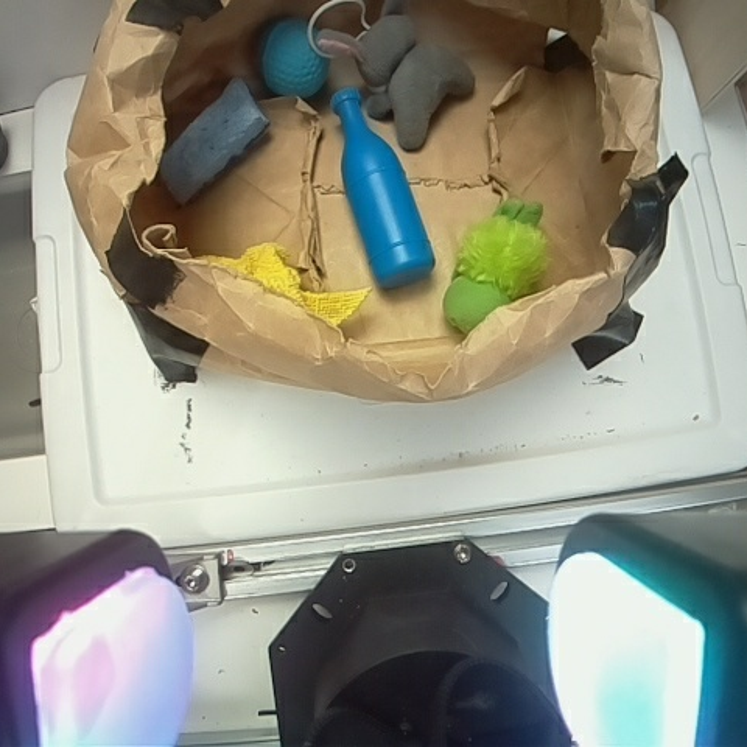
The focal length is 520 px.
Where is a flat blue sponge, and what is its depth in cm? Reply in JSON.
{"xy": [213, 139], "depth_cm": 27.9}
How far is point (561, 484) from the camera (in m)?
0.276
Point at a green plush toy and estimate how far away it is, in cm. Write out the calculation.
Pixel: (497, 265)
Opposite edges: (445, 294), (543, 233)
Apparent span = √((543 − 445)² + (294 − 233)²) = 115 px
Actual span ≈ 5.6 cm
Depth = focal length × actual span ÷ apparent span = 520 × 5.6 ÷ 115 = 25.3 cm
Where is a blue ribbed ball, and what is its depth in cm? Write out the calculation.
Pixel: (293, 58)
Opposite edges: (261, 52), (328, 63)
Apparent span = √((328 − 261)² + (63 − 52)²) = 68 px
Actual span ≈ 3.7 cm
Depth = focal length × actual span ÷ apparent span = 520 × 3.7 ÷ 68 = 28.3 cm
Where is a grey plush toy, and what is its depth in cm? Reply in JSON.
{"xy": [411, 70], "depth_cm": 26.9}
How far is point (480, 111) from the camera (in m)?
0.296
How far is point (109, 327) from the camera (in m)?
0.293
